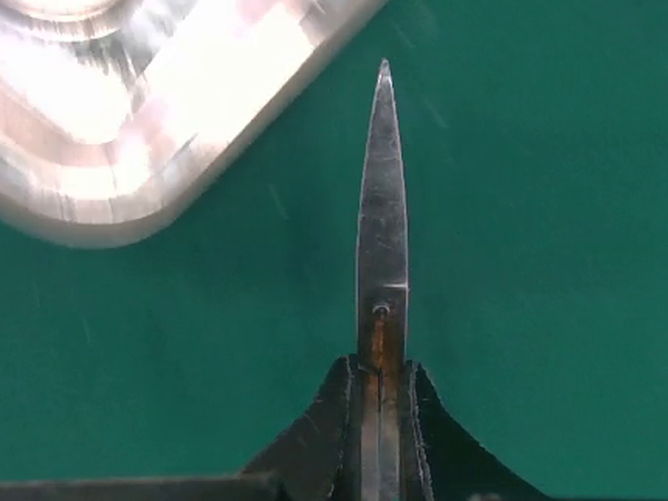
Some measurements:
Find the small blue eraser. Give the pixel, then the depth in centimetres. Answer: not in view
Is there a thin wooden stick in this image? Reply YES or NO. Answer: NO
Depth to pixel 135,127, please. In centimetres, please. Answer: 15.4 centimeters
